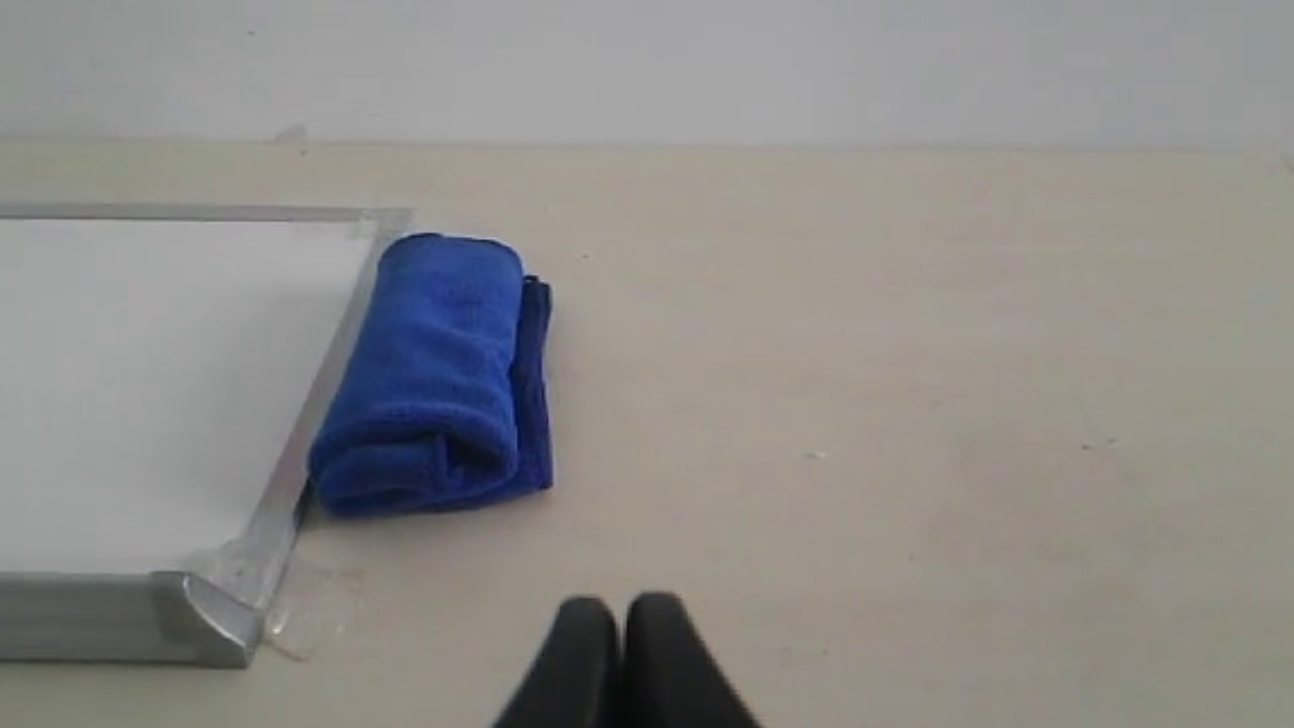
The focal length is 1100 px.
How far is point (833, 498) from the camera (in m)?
0.40
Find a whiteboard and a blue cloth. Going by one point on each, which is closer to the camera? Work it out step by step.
Whiteboard: at (108, 393), depth ~ 45.7 cm
Blue cloth: at (428, 372), depth ~ 40.6 cm
Compare the depths: 40.6 < 45.7
Answer: blue cloth
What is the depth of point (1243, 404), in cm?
44.6
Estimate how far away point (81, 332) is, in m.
0.49
